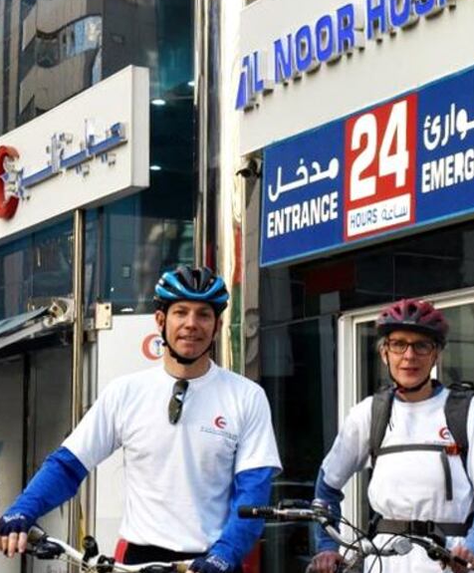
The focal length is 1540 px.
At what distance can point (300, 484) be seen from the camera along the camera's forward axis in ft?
34.7

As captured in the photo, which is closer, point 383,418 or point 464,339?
point 383,418

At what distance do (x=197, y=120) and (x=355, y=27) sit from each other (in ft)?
8.65

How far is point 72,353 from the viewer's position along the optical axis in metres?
14.2

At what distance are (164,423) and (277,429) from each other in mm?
6170

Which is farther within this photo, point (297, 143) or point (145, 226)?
point (145, 226)

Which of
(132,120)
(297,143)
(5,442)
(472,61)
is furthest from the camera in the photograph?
(5,442)

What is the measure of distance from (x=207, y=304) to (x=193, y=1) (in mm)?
8703

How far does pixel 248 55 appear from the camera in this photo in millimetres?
11380

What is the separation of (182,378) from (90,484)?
28.1 feet

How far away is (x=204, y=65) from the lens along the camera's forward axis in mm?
12161

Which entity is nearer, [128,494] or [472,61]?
[128,494]

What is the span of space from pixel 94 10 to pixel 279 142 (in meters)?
3.68

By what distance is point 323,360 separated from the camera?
10474mm

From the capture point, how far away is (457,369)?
9.30 meters

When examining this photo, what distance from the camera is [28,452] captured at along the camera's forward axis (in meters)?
15.4

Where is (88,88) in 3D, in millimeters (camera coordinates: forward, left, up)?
(13792, 1328, 1768)

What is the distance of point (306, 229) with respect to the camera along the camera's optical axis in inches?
411

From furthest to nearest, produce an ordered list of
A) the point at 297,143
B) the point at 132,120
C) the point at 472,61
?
1. the point at 132,120
2. the point at 297,143
3. the point at 472,61

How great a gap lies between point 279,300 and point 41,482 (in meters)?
6.30

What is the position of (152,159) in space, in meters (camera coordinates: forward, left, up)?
(12.83, 0.70, 1.05)

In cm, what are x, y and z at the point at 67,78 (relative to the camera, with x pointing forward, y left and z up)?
(1438, 158, 193)

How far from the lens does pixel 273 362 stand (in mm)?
10933
